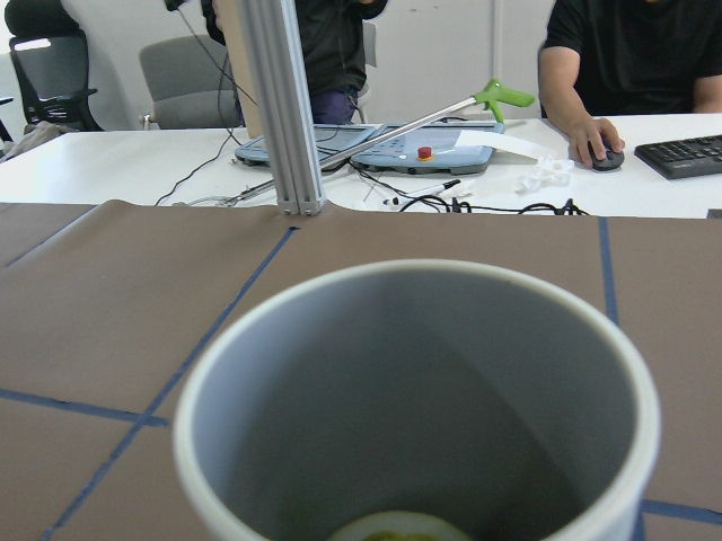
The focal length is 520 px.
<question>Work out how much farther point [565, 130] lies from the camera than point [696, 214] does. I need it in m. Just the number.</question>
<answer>0.332</answer>
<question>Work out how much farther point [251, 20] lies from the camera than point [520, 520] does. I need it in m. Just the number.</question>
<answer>0.400</answer>
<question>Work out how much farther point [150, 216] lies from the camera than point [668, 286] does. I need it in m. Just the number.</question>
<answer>0.300</answer>
